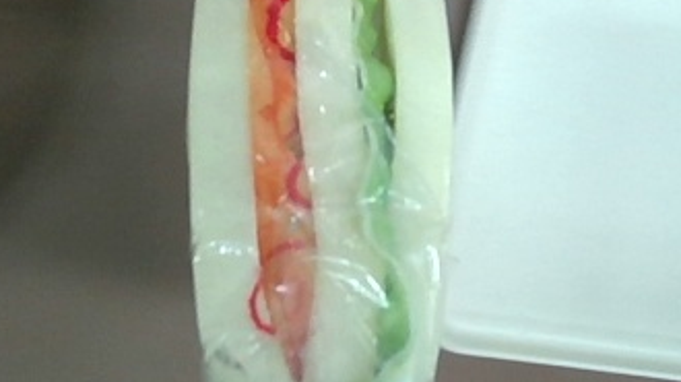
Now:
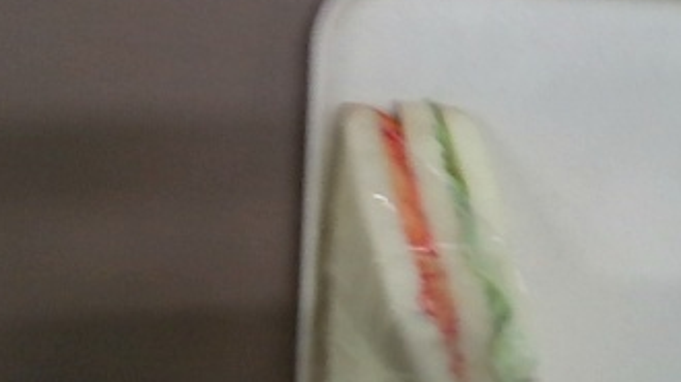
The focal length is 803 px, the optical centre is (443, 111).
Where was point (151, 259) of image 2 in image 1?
hidden
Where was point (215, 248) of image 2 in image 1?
hidden
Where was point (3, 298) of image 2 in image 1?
hidden
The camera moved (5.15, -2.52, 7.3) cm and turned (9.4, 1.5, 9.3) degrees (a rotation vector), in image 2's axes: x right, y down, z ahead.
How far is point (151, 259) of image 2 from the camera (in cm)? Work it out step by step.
Match in image 1: hidden, so can't triangulate
Estimated depth ≈ 29.1 cm
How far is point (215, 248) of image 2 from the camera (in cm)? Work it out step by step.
Match in image 1: hidden, so can't triangulate
Estimated depth ≈ 29.5 cm
